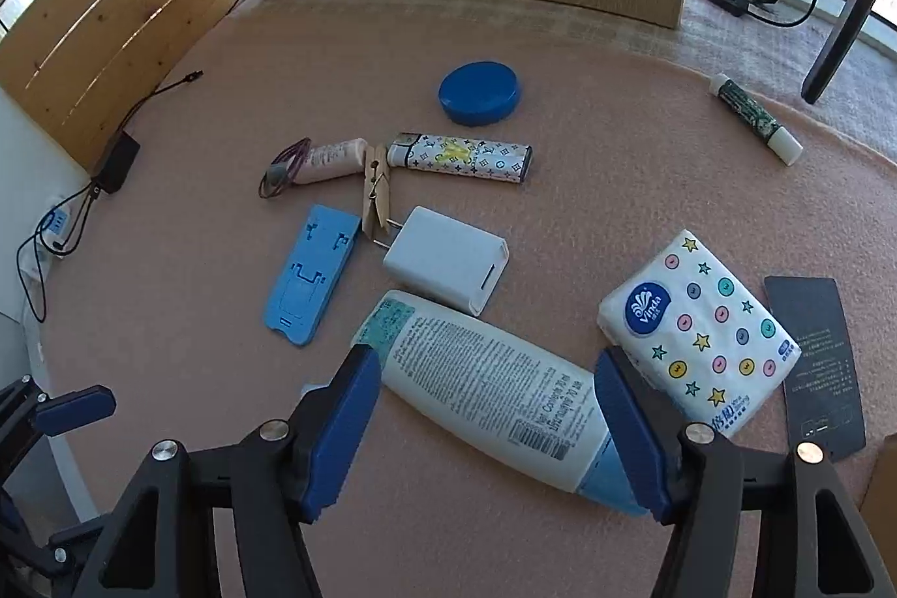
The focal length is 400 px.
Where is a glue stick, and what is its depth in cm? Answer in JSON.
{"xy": [755, 118], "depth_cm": 19.1}
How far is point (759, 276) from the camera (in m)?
0.164
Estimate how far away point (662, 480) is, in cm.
6.4
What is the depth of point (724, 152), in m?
0.197
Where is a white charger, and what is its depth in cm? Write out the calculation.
Pixel: (445, 258)
Opposite edges: (394, 240), (498, 281)
Size in the image = sqrt((498 - 394)^2 + (281 - 240)^2) = 112 px
True size: about 5.1 cm
Depth = focal length * true size / size in the image = 400 * 5.1 / 112 = 18.2 cm
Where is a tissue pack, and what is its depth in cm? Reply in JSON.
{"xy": [699, 330], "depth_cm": 13.4}
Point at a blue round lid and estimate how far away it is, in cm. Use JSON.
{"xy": [481, 92], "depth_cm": 23.3}
